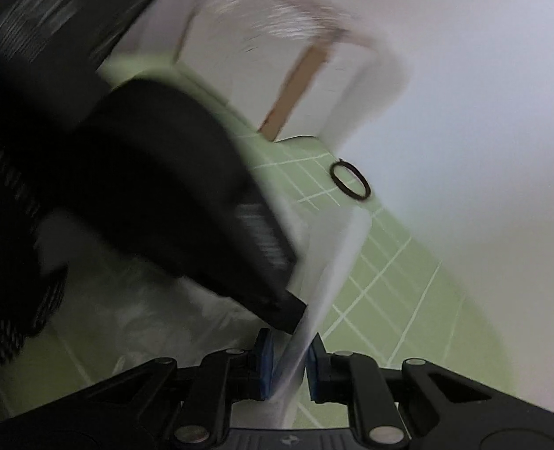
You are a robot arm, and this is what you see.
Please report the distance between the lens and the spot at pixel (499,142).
32.8 centimeters
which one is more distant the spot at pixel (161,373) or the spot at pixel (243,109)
The spot at pixel (243,109)
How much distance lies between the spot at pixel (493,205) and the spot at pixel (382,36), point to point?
26.1 centimeters
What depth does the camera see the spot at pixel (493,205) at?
35.2 centimeters
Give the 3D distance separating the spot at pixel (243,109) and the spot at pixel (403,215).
24.6 centimeters
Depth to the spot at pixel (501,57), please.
29.4 centimeters
